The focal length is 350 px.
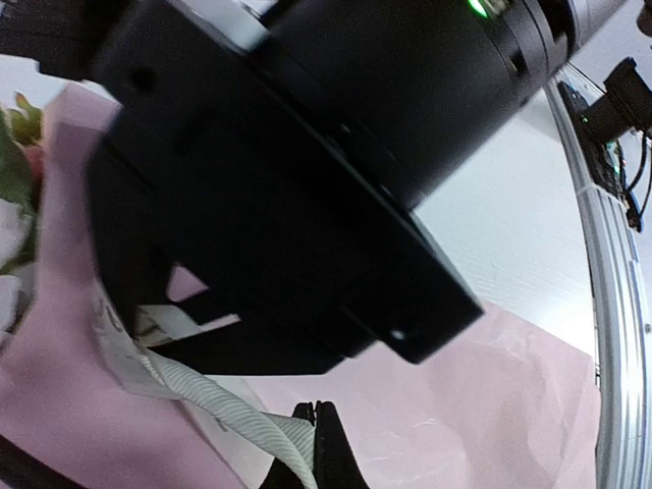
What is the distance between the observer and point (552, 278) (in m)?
0.257

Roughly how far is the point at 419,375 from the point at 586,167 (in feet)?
1.190

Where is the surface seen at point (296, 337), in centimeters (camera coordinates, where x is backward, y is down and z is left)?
(-7.2, 2.1, 0.4)

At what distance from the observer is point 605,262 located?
0.287 m

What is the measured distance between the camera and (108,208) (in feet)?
0.207

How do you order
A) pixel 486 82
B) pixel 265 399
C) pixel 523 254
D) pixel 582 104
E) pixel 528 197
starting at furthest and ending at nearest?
pixel 582 104 > pixel 528 197 > pixel 523 254 > pixel 265 399 > pixel 486 82

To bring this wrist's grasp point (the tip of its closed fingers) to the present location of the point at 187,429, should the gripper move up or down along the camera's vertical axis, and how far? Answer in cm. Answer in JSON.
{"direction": "down", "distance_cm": 2.3}

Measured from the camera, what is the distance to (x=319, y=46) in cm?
5.3

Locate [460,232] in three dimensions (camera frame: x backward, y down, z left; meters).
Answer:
(-0.241, -0.004, -0.107)

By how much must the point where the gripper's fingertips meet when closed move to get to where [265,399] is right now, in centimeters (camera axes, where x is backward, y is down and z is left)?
(-6.2, 2.5, 2.4)

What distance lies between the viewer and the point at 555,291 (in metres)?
0.252

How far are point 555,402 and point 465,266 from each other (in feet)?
0.460

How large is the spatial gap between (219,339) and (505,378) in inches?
8.25

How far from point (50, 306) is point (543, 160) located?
0.436 metres

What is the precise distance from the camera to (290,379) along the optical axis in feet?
0.536

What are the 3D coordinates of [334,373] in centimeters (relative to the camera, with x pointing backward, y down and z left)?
(-17.1, 7.0, -1.0)

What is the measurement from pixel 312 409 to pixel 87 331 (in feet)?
0.315

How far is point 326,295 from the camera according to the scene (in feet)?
0.212

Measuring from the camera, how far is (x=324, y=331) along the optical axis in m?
0.068

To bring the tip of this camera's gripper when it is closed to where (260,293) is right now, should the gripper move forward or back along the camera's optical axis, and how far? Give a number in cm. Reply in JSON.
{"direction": "back", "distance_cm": 2.8}

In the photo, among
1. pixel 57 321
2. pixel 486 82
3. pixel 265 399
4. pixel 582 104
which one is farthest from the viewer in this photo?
pixel 582 104

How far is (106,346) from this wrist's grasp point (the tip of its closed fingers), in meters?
0.069

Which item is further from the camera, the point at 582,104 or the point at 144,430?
the point at 582,104

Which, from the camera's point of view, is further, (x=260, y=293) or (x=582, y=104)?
(x=582, y=104)

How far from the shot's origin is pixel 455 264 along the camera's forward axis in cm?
22.9

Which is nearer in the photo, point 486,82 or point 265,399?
point 486,82
